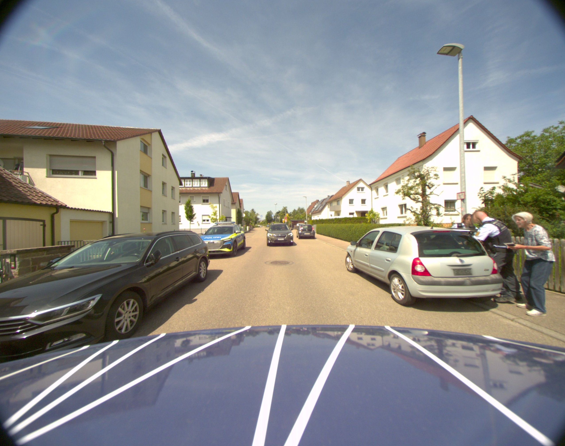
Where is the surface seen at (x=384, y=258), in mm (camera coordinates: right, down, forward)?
(2109, 739, 4133)

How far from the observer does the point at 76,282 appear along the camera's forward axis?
2906mm

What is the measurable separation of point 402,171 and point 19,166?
3012 centimetres

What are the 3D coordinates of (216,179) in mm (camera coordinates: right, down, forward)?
(-11197, -7277, 34297)

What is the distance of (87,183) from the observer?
12097 mm

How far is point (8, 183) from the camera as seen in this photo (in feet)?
27.5

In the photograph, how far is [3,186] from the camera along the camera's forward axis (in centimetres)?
797

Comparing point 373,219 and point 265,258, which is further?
point 373,219

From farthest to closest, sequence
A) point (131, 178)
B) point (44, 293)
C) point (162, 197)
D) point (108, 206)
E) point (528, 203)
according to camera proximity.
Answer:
point (162, 197)
point (131, 178)
point (108, 206)
point (528, 203)
point (44, 293)

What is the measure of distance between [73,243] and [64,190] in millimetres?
4238

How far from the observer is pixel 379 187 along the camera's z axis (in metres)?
26.4

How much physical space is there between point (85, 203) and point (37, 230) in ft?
14.9

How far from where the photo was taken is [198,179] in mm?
31273

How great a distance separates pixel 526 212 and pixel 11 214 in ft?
67.5

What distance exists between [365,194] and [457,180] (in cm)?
2307

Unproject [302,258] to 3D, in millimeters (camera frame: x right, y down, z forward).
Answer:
(937, 1660, 9366)

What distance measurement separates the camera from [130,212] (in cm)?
1380

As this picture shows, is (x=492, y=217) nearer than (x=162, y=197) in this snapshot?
Yes

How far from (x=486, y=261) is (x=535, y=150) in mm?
44970

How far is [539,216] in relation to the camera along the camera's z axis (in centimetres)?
971

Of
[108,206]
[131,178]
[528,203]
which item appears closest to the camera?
[528,203]

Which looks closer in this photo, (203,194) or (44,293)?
(44,293)

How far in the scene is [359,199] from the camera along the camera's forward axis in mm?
40912
